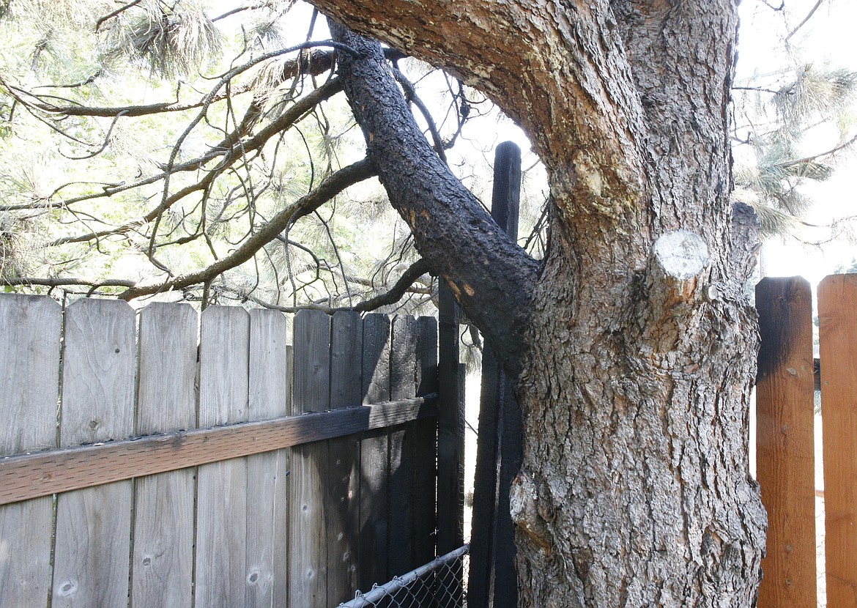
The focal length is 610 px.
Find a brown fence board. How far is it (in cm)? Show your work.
Location: (175, 486)
Edge pixels: (160, 607), (170, 306)
Size in pixels = sqrt((170 - 160)^2 + (607 - 306)^2) = 301 px
Actual size ≈ 62.0 cm
Depth = focal length * actual size / size in pixels = 610 * 62.0 / 301 = 125.6 cm
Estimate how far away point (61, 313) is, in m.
1.112
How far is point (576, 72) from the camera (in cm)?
94.6
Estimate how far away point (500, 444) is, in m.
1.675
